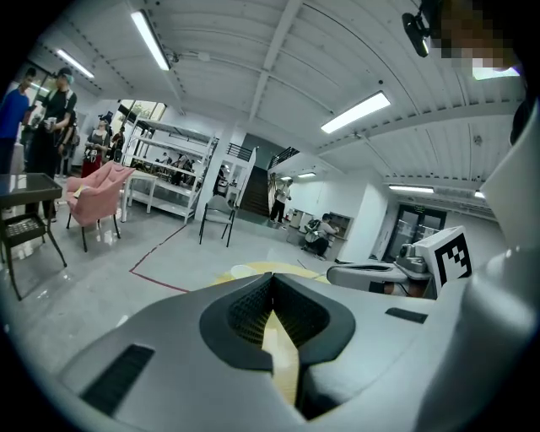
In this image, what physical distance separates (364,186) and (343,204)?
838mm

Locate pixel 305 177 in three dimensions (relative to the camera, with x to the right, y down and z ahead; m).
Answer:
(1.535, -1.689, 5.706)

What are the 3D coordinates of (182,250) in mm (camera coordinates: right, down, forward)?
(-1242, 506, 1538)

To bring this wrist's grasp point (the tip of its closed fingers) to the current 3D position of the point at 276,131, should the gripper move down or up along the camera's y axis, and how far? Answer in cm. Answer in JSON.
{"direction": "up", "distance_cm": 228.8}

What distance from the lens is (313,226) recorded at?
347.9 centimetres

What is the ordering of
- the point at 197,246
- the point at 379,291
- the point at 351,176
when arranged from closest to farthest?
the point at 379,291 < the point at 197,246 < the point at 351,176

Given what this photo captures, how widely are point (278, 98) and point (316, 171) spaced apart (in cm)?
329.8

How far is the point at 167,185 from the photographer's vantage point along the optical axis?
230.3 cm

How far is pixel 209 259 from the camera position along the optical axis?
1.630 m

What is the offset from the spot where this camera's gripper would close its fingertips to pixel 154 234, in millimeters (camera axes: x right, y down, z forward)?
(-1770, 264, 1409)

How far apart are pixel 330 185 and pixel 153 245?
4981mm

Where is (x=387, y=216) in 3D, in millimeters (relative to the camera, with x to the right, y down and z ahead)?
(4375, 94, 3865)

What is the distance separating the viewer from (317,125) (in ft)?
8.092

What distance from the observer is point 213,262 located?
1596 mm

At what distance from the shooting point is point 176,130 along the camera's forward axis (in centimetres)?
221.9

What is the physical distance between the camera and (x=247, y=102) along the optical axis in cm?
235.4

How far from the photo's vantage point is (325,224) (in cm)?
331.1

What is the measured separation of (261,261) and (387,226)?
4.841 metres

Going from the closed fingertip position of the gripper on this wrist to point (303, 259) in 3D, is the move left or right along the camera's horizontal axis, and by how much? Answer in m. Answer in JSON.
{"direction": "right", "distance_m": 0.733}

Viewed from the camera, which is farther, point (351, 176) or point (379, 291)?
point (351, 176)

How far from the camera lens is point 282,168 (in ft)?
16.960

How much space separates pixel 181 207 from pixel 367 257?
18.768ft

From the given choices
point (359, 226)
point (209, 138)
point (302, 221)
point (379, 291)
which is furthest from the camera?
point (302, 221)

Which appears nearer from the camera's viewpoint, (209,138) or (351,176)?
(209,138)

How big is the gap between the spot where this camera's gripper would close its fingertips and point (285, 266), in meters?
0.550

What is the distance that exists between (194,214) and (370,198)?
4.885 m
